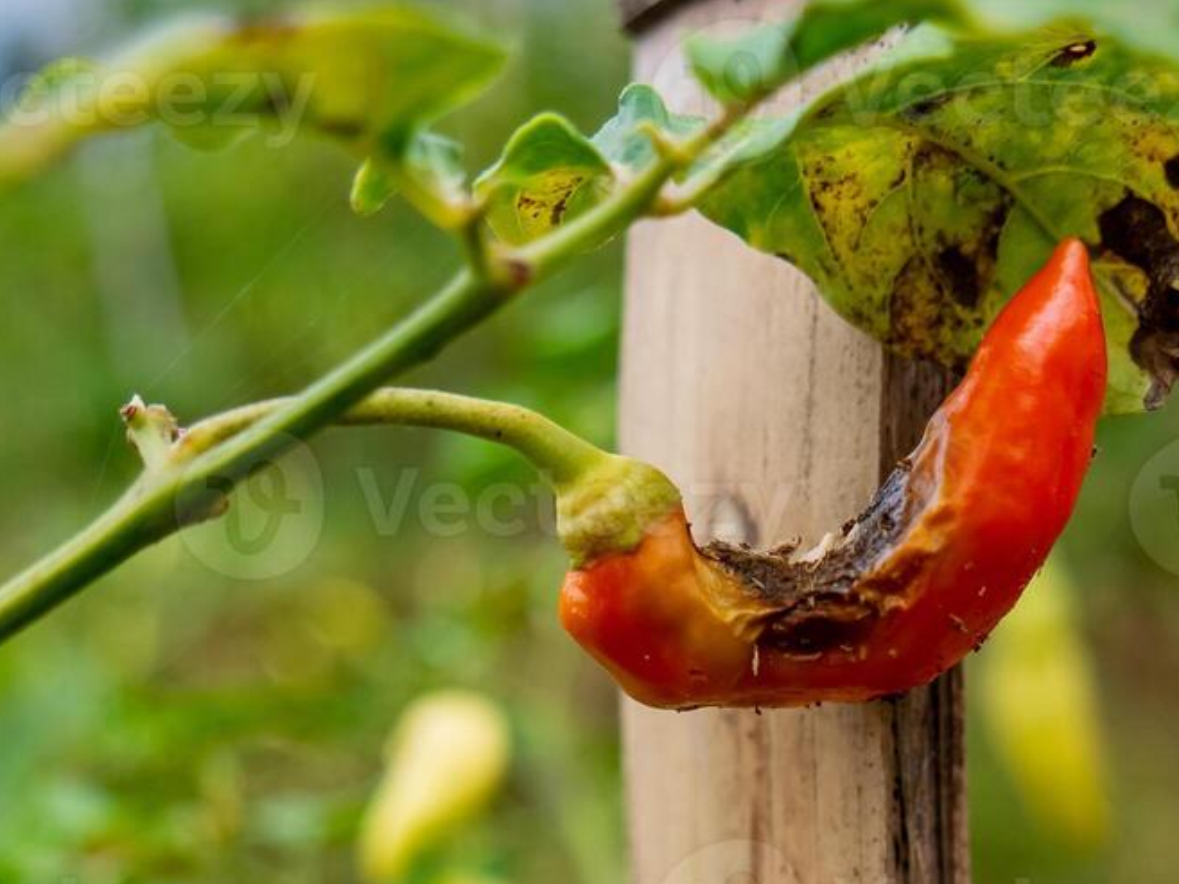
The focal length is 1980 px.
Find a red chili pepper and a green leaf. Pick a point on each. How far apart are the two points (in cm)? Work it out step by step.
Red chili pepper: at (876, 558), depth ≈ 12.3 cm
Green leaf: at (1047, 130), depth ≈ 12.3 cm
Gap across the image ≈ 2.9 cm
Depth gap = 12.3 - 12.3 = 0.0 cm
Total distance = √(gap across the image² + depth gap²) = √(2.9² + 0.0²) = 2.9 cm
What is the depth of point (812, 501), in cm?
13.9
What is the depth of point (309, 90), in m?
0.102
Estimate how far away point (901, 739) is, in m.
0.136
